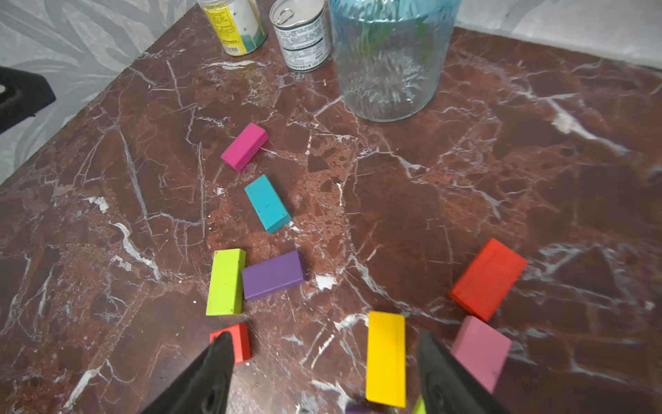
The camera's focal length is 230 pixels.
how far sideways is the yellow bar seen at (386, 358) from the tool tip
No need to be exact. Best guess: 2 in to the right.
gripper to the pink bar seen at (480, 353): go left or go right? Right, no doubt.
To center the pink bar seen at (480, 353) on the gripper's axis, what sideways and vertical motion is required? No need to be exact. Move 5 in to the right and 3 in down.
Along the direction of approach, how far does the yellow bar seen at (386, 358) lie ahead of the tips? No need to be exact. 2 in in the pointing direction.
